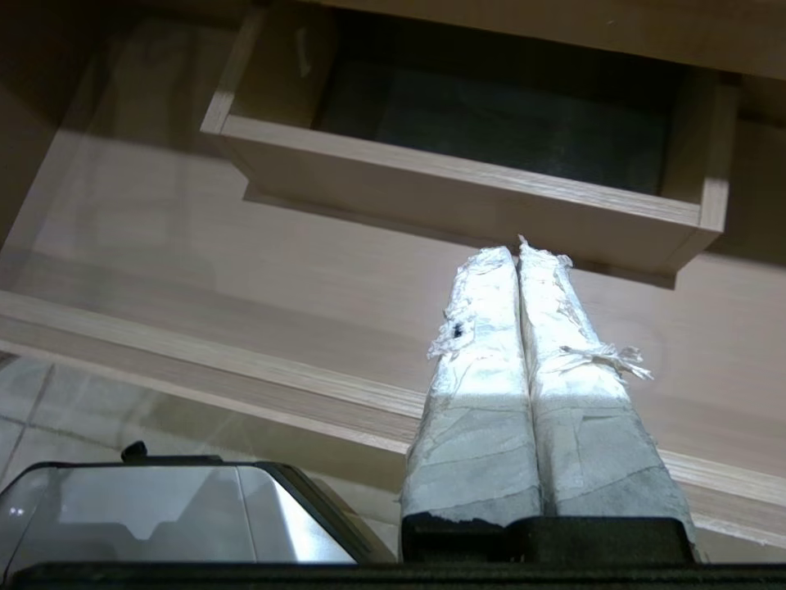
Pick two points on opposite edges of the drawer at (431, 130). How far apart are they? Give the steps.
Actual size ~ 41.7 cm
Edges: (216, 93), (727, 181)
Size in pixels = sqrt((727 - 216)**2 + (181 - 93)**2) = 519 px
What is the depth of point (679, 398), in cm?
46.7
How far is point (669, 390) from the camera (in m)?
0.469
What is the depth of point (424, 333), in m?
0.487
